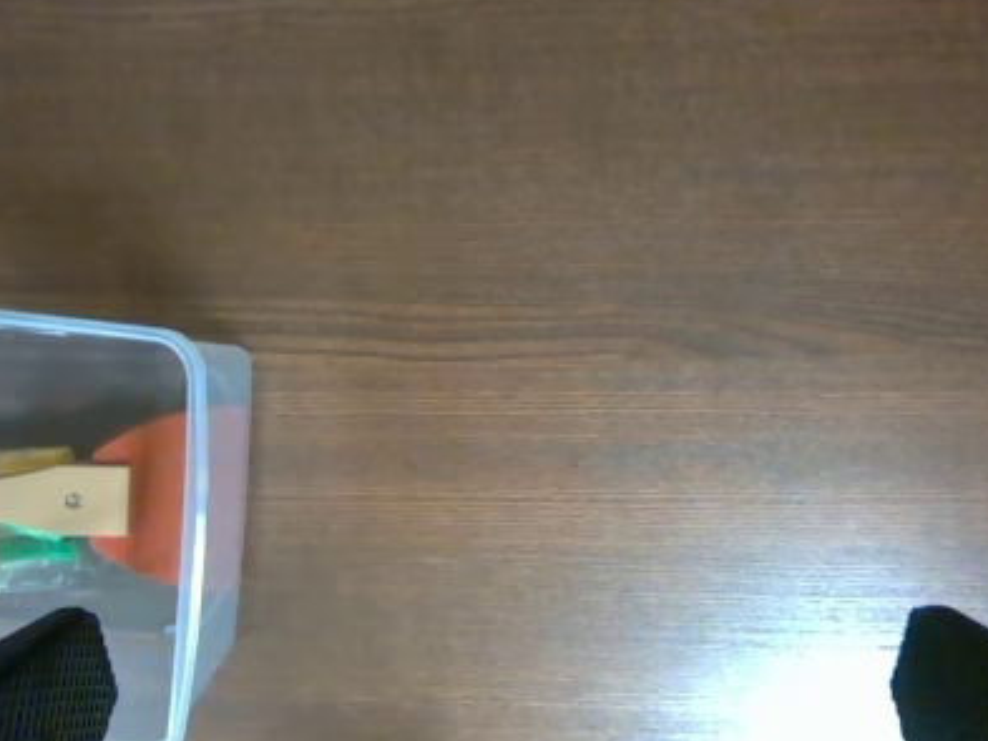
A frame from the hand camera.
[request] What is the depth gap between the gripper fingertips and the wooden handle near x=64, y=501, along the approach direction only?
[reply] It's 25 centimeters.
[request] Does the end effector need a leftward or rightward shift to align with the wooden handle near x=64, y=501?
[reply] The answer is left.
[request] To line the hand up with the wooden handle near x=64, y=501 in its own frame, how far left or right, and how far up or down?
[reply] It's 20 centimeters to the left and 15 centimeters down in the gripper's frame.
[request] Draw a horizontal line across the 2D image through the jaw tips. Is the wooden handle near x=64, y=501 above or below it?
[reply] In the 2D image, the wooden handle near x=64, y=501 is above the jaw tips.
